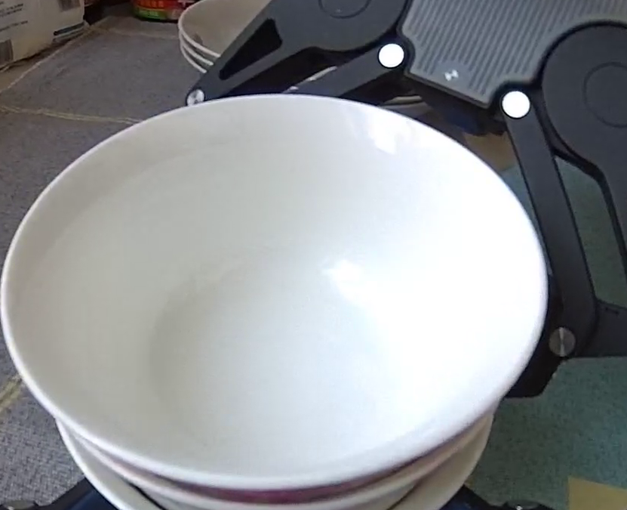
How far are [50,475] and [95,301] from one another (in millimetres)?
76

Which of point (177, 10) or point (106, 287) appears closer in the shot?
point (106, 287)

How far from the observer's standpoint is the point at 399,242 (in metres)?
0.137

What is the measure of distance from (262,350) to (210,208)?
0.130 ft

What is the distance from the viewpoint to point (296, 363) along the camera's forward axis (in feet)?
0.435

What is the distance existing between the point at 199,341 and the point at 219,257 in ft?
0.078

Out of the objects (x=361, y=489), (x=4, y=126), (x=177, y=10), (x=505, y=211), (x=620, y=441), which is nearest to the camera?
(x=361, y=489)

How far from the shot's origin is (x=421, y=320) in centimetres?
13.1

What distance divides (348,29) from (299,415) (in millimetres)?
111

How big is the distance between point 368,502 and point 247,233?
84 millimetres

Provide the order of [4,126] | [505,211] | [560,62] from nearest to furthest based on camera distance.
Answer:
[505,211]
[560,62]
[4,126]

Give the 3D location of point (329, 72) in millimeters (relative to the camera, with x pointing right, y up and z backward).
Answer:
(5, 55, -164)

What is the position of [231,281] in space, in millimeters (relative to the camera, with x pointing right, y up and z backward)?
(-21, -7, -145)

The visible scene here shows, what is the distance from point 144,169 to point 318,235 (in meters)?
0.048

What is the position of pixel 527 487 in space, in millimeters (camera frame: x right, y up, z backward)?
(76, -78, -173)

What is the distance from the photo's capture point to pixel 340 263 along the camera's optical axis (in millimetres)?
145

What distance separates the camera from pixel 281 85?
7.05 inches

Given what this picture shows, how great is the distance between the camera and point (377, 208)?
0.140 metres

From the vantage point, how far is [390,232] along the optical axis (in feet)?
0.456

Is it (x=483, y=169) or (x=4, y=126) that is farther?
(x=4, y=126)

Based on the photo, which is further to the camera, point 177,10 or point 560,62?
point 177,10

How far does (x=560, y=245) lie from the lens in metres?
0.130

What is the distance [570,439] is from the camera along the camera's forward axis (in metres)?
0.191
